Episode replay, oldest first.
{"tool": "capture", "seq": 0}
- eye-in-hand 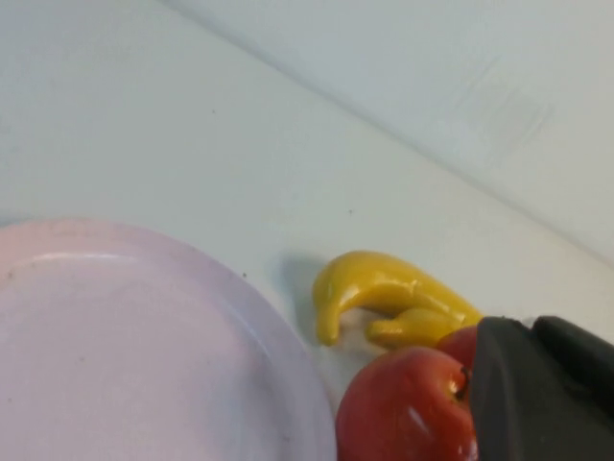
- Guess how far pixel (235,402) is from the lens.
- Approx. 279 mm.
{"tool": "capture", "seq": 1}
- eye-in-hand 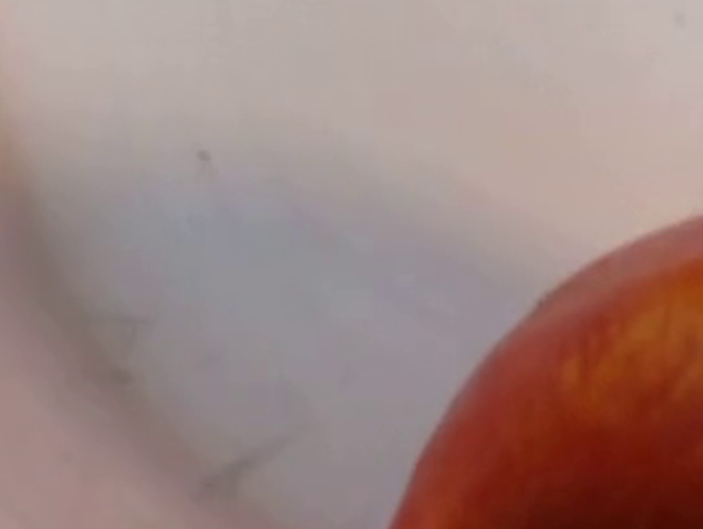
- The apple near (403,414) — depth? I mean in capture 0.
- Approx. 254 mm.
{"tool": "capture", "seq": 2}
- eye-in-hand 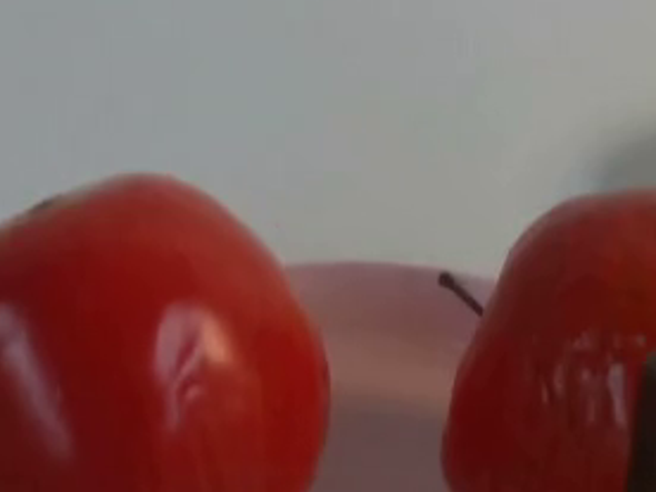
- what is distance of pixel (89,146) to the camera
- Approx. 402 mm.
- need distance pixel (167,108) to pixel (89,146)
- Approx. 29 mm.
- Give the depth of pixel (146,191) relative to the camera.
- Approx. 240 mm.
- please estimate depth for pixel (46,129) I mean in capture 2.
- Approx. 408 mm.
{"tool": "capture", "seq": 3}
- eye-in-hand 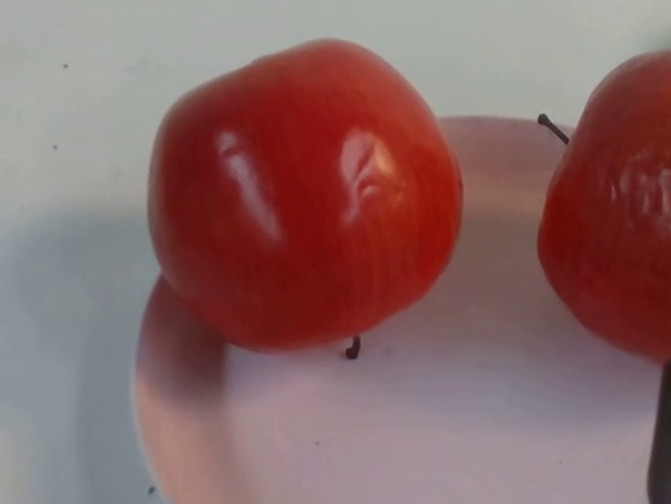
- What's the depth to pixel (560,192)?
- Approx. 218 mm.
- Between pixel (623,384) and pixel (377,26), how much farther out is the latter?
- Approx. 131 mm.
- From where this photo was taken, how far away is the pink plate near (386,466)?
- Approx. 247 mm.
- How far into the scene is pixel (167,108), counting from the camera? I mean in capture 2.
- Approx. 418 mm.
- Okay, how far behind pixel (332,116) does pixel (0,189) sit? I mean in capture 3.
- Approx. 123 mm.
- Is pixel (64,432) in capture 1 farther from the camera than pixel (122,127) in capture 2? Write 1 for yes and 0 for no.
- 0
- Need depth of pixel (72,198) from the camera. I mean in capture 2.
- Approx. 241 mm.
